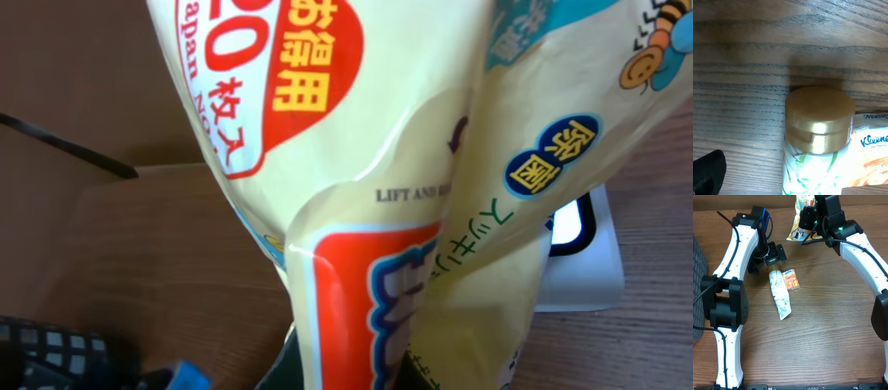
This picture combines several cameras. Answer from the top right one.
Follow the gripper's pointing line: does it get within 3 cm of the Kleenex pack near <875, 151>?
No

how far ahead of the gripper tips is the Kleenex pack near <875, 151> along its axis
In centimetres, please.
4 cm or so.

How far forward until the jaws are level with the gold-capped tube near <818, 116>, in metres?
Around 0.02 m to go.

